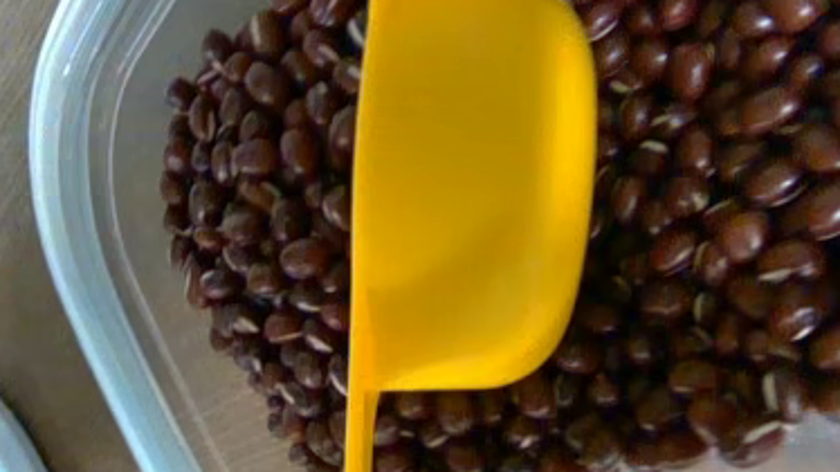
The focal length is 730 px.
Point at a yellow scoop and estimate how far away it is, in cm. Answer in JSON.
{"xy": [475, 162], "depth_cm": 9.5}
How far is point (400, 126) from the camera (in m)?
0.10
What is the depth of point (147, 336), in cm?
13.2
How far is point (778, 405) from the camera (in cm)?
9.1
